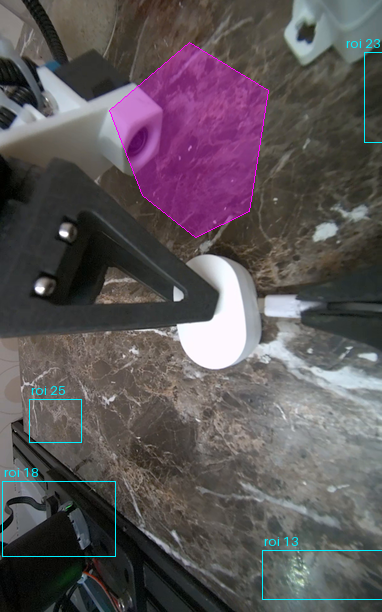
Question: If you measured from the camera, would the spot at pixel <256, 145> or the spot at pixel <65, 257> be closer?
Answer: spot at pixel <65, 257>

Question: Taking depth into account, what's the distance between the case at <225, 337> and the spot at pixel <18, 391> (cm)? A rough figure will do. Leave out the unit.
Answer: 54

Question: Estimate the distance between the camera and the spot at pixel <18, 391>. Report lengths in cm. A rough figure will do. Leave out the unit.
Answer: 47

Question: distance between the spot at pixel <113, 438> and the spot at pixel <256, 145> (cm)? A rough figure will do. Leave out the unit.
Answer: 26

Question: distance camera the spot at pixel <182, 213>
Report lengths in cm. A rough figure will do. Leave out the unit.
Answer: 15

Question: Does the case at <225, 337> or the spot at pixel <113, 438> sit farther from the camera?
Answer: spot at pixel <113, 438>

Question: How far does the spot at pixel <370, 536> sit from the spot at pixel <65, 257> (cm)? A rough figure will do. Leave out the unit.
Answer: 16

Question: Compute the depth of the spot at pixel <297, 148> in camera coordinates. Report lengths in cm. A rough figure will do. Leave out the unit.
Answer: 11

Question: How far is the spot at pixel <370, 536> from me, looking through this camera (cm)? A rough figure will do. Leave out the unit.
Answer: 9

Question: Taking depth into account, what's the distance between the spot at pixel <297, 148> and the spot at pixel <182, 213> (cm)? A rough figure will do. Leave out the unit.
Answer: 7

